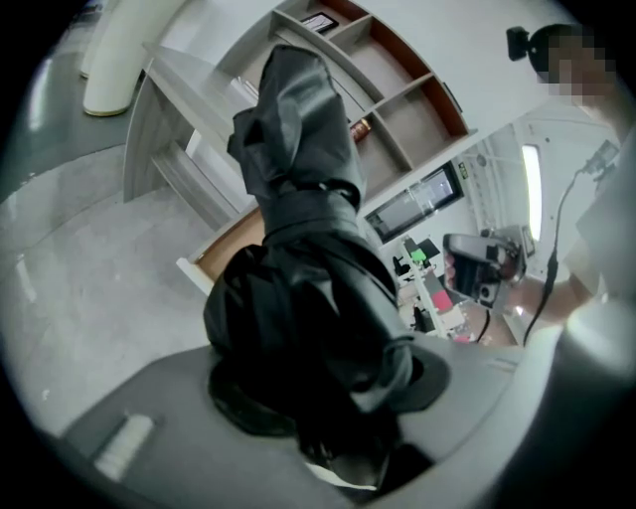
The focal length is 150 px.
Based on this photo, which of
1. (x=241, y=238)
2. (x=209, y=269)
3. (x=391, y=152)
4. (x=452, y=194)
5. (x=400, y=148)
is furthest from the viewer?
(x=452, y=194)

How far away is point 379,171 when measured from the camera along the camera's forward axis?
0.582 m

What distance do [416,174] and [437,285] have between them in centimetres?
247.4

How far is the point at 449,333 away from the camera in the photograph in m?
1.561

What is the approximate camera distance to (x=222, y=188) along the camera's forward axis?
58.5 centimetres

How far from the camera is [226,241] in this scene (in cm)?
29.4

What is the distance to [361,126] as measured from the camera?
1.219 ft

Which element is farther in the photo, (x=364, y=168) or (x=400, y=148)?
(x=364, y=168)

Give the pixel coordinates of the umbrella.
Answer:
[303, 278]

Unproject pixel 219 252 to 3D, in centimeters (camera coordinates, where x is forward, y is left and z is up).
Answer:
(27.9, 21.8, 0.4)

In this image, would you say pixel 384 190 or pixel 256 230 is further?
pixel 384 190

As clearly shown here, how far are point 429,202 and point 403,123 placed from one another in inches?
138.70

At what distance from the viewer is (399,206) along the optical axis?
329.1 centimetres

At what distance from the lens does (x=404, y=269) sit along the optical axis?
323.0cm

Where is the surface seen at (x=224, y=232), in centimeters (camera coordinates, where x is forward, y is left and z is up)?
(24.2, 17.9, 4.0)

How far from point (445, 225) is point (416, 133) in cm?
390.1

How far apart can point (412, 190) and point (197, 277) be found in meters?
3.906

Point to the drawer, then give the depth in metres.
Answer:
(231,242), 0.301 metres

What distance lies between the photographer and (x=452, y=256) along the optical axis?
0.170 m
